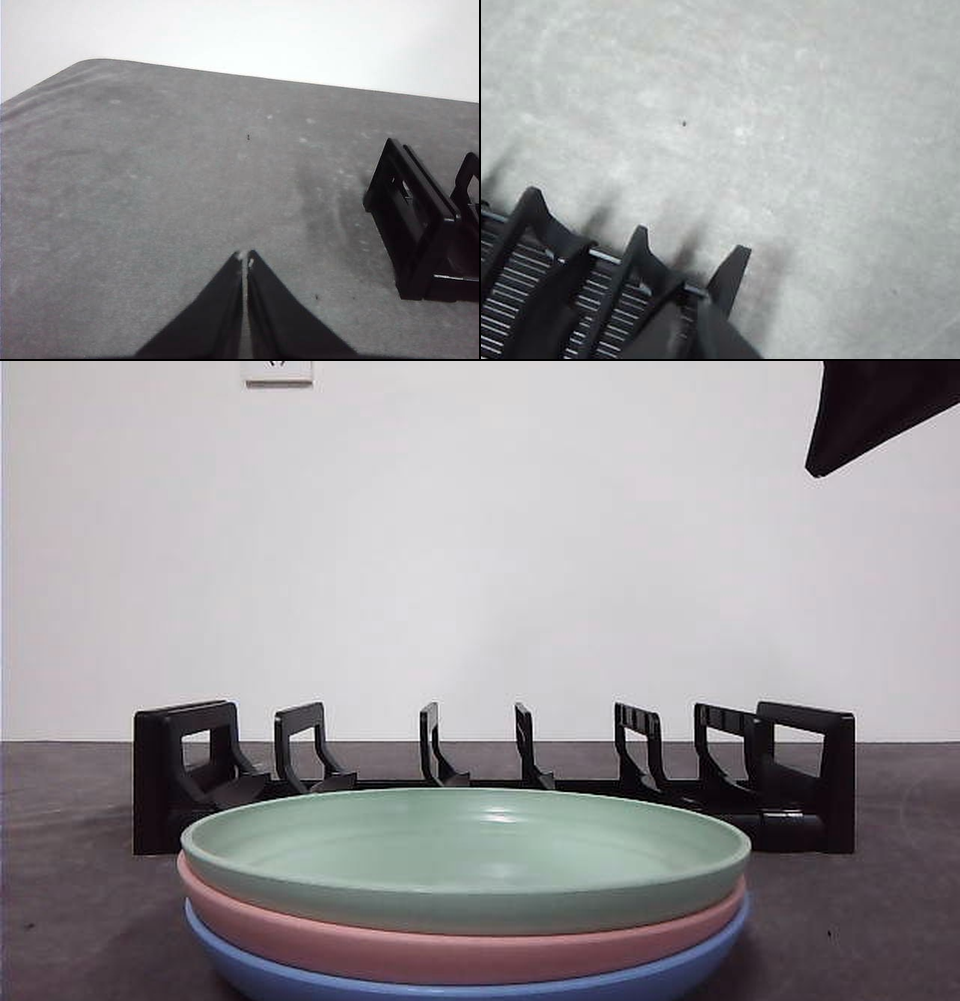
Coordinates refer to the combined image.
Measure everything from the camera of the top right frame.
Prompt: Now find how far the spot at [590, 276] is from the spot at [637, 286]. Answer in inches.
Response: 1.1in

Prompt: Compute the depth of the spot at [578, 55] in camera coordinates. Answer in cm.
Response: 43.4cm

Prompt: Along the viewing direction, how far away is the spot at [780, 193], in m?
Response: 0.396m

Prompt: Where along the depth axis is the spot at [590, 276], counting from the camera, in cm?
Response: 34.5cm

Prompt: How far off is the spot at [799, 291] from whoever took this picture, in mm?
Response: 364mm

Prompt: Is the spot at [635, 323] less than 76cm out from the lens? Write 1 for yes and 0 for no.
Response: 1

